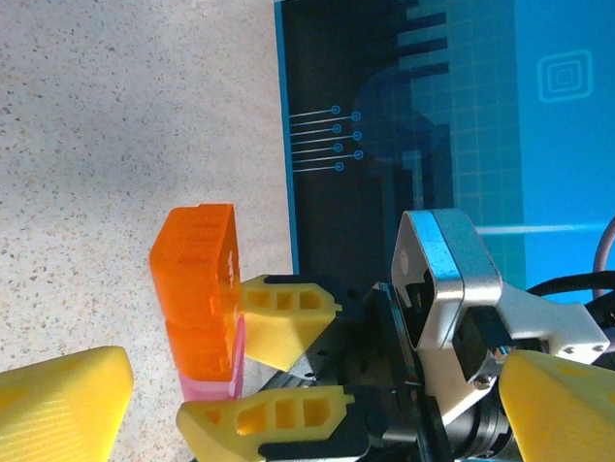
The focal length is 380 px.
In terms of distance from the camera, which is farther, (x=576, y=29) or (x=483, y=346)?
(x=576, y=29)

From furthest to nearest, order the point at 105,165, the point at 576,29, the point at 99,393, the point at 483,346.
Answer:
the point at 576,29, the point at 105,165, the point at 483,346, the point at 99,393

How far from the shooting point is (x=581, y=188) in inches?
23.81

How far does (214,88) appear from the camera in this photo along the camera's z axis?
491mm

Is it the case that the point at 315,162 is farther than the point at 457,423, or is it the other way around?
the point at 315,162

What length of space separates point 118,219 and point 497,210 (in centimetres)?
58.8

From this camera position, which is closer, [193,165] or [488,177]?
[193,165]

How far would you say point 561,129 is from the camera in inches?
23.96

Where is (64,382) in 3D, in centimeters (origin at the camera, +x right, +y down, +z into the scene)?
(-4.7, 2.9, 7.3)

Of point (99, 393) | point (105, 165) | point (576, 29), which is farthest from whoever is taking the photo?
point (576, 29)

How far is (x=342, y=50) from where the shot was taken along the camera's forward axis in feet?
2.346

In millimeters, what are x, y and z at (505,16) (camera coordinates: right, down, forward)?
(333, -361, 625)

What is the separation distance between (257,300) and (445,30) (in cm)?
67.0

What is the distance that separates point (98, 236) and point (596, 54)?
741 mm

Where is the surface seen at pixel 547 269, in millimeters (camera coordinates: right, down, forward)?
(404, 65, 629)

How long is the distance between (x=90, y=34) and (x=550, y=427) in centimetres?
38.9

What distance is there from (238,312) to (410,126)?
616 millimetres

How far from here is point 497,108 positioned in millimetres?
638

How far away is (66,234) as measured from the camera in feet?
0.930

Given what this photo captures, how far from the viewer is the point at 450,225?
0.450ft

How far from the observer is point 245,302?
0.574 ft

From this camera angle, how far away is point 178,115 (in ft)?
1.369

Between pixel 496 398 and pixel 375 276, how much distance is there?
54.0 cm
